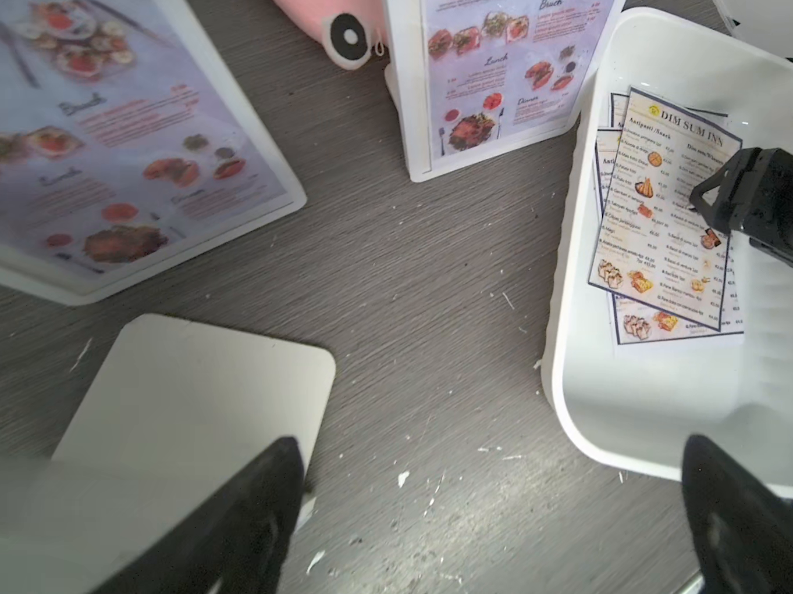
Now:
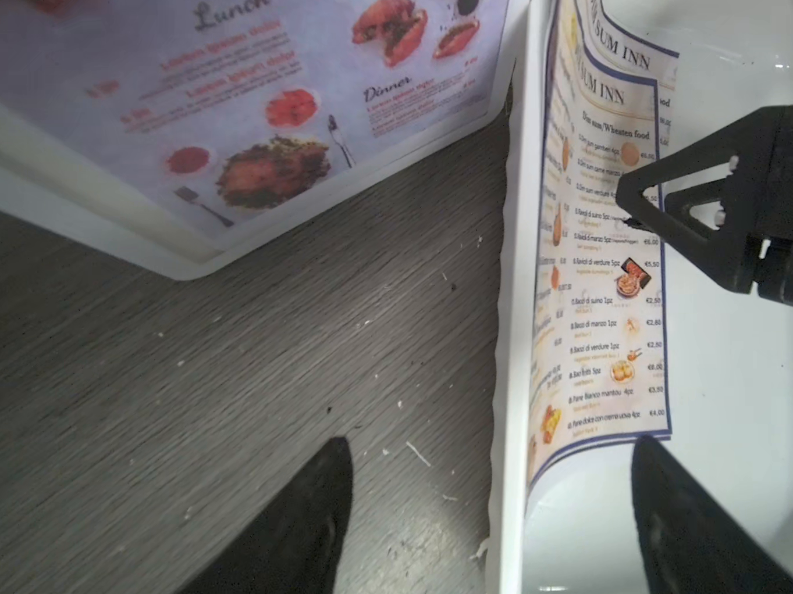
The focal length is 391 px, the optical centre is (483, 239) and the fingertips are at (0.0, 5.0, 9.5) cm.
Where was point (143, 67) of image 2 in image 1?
[464, 74]
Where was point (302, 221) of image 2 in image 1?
[466, 165]
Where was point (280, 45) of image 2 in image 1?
[502, 74]
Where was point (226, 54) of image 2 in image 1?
[486, 74]
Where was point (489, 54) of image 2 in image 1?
[573, 92]
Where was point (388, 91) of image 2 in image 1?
[527, 101]
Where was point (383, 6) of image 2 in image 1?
[539, 64]
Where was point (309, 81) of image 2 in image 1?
[503, 90]
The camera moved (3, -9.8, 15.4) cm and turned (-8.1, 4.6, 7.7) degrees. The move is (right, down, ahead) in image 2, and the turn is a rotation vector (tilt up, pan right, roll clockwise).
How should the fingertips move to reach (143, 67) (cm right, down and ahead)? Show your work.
Match in image 1: (464, 74)
Lens distortion: small
With the camera's turn undone = (464, 74) rotated by (8.1, -4.6, -7.7) degrees = (402, 9)
Shift in x = 402 - 143 = 259 px
Pixels from centre = 402 - 483 = -81 px
Depth = (focal length × move right - pixels from centre × move ahead) / shift = (391 × 3 - (-81) × 15.4) / 259 = (1173 - (-1247.4)) / 259 = 2420.4 / 259 = 9.3 cm
Right of the camera ≈ -8.2 cm
Down from the camera ≈ -3.8 cm
Offset = (right, down, depth) - fingertips = (-8.2, -3.8, 9.3) - (0.0, 5.0, 9.5) = (-8.2, -8.8, -0.2) cm
Would closing now pinch that exact spot? no
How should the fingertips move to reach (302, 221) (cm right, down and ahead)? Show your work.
Match in image 1: (466, 165)
Lens distortion: small
With the camera's turn undone = (466, 165) rotated by (8.1, -4.6, -7.7) degrees = (419, 110)
Shift in x = 419 - 302 = 117 px
Pixels from centre = 419 - 483 = -64 px
Depth = (focal length × move right - pixels from centre × move ahead) / shift = (391 × 3 - (-64) × 15.4) / 117 = (1173 - (-985.6)) / 117 = 2158.6 / 117 = 18.4 cm
Right of the camera = (x - centre x) × depth / focal length = (302 - 483) × 18.4 / 391 = -8.5 cm
Down from the camera = (y - centre y) × depth / focal length = (221 - 239) × 18.4 / 391 = -0.8 cm
Offset = (right, down, depth) - fingertips = (-8.5, -0.8, 18.4) - (0.0, 5.0, 9.5) = (-8.5, -5.8, 8.9) cm
Would closing now pinch that exact spot? no
